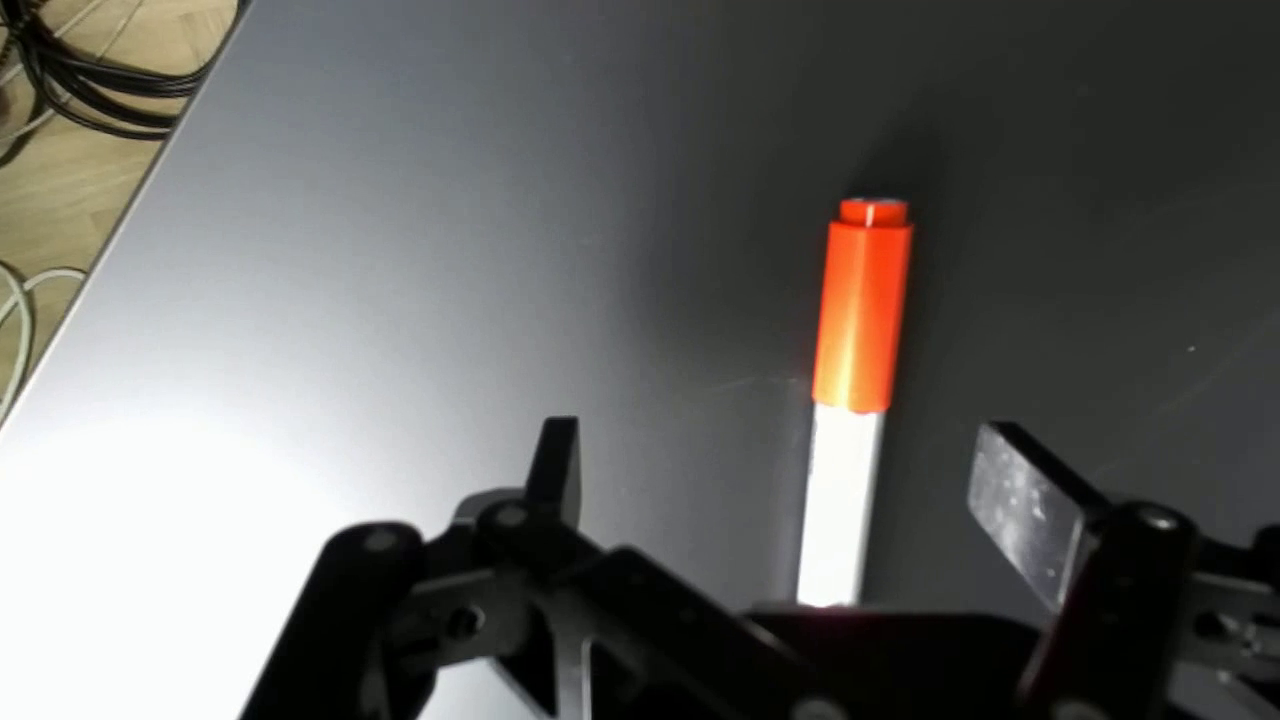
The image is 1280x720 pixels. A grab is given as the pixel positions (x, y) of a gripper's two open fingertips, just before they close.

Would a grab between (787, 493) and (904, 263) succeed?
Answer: No

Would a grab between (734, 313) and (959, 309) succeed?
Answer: Yes

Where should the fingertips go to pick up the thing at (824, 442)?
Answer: [[761, 411], [912, 408]]

